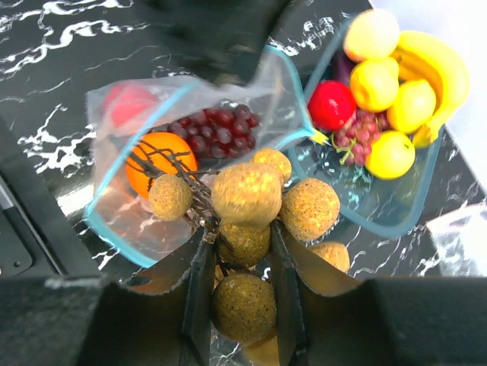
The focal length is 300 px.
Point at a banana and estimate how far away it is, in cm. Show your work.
Location: (423, 57)
Edge pixels: (421, 32), (445, 123)
Apparent size = sqrt((445 - 421)^2 + (123 - 32)^2) = 94 px
Real size ≈ 14.7 cm
Depth = focal length * real size / apparent size = 300 * 14.7 / 94 = 46.9 cm
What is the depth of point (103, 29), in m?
0.421
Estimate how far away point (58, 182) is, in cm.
36.5
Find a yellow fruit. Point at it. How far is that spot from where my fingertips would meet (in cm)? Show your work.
Where the fingertips would meet: at (242, 225), depth ≈ 14.9 cm
Yellow fruit: at (391, 158), depth ≈ 48.0 cm
Forward = object depth - fingertip depth = 48.0 - 14.9 = 33.1 cm
Right of the fingertips ≈ 23.7 cm
Down from the fingertips ≈ -6.5 cm
Distance = sqrt(forward^2 + right^2 + down^2) = sqrt(33.1^2 + 23.7^2 + (-6.5)^2) = 41.2 cm
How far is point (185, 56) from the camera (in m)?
0.126
